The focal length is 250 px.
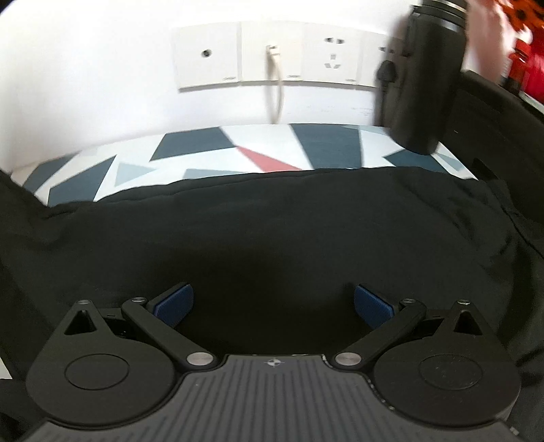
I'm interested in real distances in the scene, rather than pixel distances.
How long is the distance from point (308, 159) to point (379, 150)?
0.342ft

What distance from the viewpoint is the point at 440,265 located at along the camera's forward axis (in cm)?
15.3

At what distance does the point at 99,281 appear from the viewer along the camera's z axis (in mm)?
138

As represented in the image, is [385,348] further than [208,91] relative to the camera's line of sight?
No

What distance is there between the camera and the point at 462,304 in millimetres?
74

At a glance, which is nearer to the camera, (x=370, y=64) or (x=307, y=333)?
(x=307, y=333)

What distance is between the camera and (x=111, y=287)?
5.13 inches

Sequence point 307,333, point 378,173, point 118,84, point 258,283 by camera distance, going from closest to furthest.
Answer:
point 307,333 → point 258,283 → point 378,173 → point 118,84

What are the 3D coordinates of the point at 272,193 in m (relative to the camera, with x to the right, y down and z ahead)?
(-0.002, -0.025, 0.200)

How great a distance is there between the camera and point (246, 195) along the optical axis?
7.78 inches

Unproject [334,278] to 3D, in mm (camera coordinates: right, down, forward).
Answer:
(36, 32, 151)

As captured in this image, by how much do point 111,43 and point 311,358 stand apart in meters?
0.392

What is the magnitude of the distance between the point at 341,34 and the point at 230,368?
14.49 inches

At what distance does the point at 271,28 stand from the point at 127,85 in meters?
0.207

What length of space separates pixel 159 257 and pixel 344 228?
0.131m

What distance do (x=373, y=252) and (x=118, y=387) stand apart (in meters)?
0.163

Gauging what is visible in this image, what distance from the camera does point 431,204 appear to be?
0.196m

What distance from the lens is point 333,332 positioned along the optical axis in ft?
0.383

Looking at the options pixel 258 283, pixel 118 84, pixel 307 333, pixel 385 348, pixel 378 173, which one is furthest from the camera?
pixel 118 84

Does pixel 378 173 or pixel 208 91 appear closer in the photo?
pixel 378 173

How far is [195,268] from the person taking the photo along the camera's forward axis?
0.150 metres

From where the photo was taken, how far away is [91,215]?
0.582ft

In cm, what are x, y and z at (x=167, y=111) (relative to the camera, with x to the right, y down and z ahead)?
(-15.1, -16.1, 30.8)
